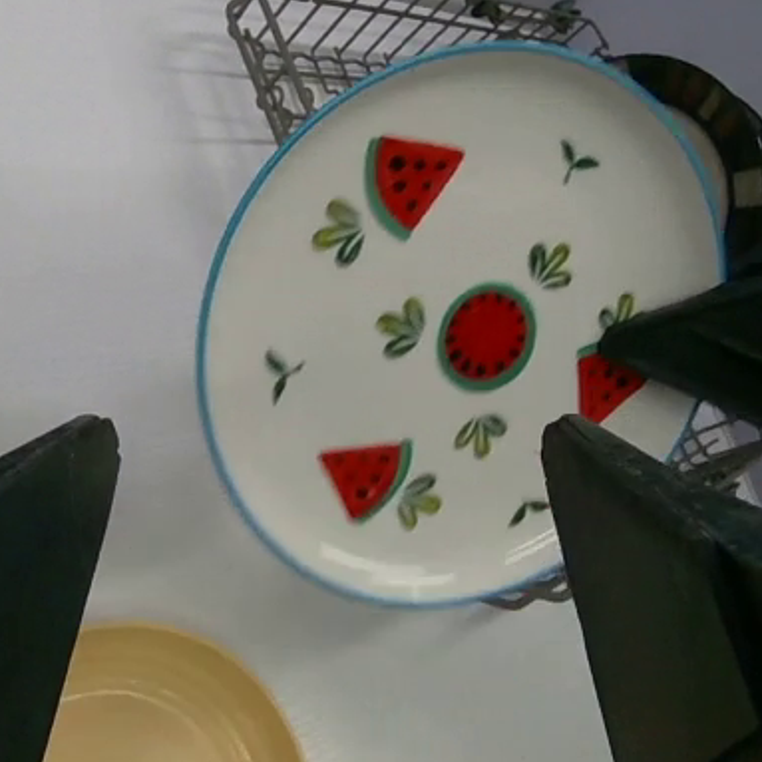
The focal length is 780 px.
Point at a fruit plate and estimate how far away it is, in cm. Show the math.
Location: (426, 265)
Edge pixels: (254, 529), (662, 107)
Size in pixels = sqrt((662 - 254)**2 + (529 - 107)**2) = 587 px
Actual size ~ 20.6 cm
Depth = focal length * actual size / size in pixels = 780 * 20.6 / 587 = 27.4 cm
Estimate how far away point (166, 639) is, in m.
0.369
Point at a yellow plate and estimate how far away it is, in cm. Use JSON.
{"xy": [166, 723], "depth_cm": 36.9}
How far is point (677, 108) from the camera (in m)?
0.571
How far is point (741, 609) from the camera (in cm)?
7.3
